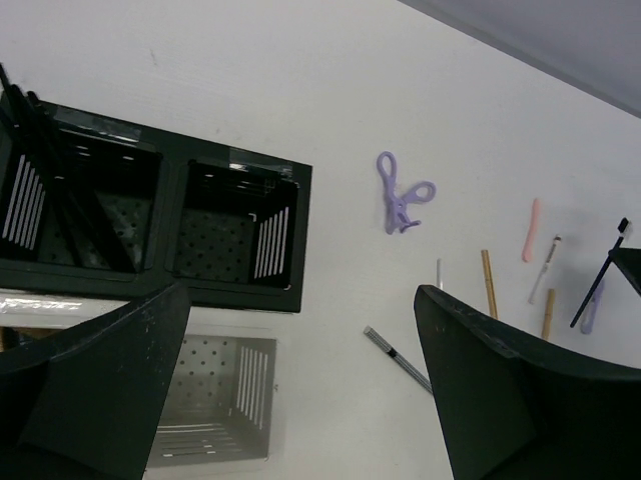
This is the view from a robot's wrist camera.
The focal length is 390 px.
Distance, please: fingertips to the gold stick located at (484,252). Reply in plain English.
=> 16.9 inches.
